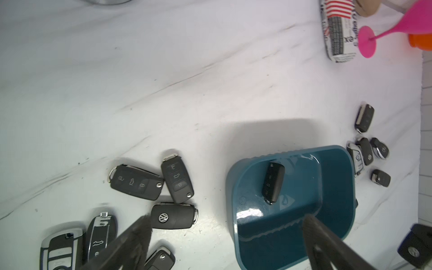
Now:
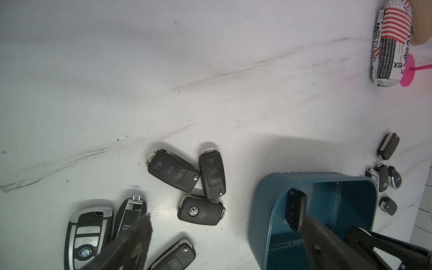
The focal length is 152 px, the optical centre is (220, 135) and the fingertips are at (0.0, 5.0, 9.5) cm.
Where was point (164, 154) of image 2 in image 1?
[124, 168]
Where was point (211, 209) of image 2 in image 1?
[181, 212]
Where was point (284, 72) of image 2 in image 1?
[235, 70]
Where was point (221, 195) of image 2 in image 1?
[189, 197]
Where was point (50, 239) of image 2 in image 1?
[27, 267]
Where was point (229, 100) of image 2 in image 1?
[183, 106]
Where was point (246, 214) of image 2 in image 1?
[224, 212]
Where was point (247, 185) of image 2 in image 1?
[218, 184]
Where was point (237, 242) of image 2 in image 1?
[220, 241]
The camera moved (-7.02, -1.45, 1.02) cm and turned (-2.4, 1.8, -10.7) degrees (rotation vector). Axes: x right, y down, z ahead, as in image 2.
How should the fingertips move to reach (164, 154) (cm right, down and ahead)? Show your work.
Same point in image 1: (124, 168)
Lens distortion: small
Corrected for the turn = (124, 168) rotated by (2.4, -1.8, 10.7) degrees = (114, 143)
Shift in x = 114 - 164 = -50 px
Pixels from centre = 114 - 220 = -106 px
Depth = (focal length * move right - pixels from centre * move ahead) / shift = (152 * (-7.02) - (-106) * 1.02) / (-50) = (-1067.04 - (-108.12)) / (-50) = -958.92 / (-50) = 19.2 cm
Right of the camera ≈ -7.2 cm
Down from the camera ≈ 2.3 cm
From the fingertips = (right, down, depth) - fingertips = (-7.2, 2.3, 19.2) - (0.0, 5.0, 9.5) = (-7.2, -2.7, 9.7) cm
Would closing now pinch that exact spot? no
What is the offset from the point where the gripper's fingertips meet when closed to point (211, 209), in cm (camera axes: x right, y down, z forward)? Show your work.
Same point in image 1: (181, 212)
Lens distortion: small
Corrected for the turn = (181, 212) rotated by (2.4, -1.8, 10.7) degrees = (164, 196)
Shift in x = 164 - 211 = -47 px
Pixels from centre = 164 - 220 = -56 px
Depth = (focal length * move right - pixels from centre * move ahead) / shift = (152 * (-7.02) - (-56) * 1.02) / (-47) = (-1067.04 - (-57.12)) / (-47) = -1009.92 / (-47) = 21.5 cm
Right of the camera ≈ -1.4 cm
Down from the camera ≈ 9.8 cm
From the fingertips = (right, down, depth) - fingertips = (-1.4, 9.8, 21.5) - (0.0, 5.0, 9.5) = (-1.4, 4.8, 12.0) cm
Would closing now pinch that exact spot? no
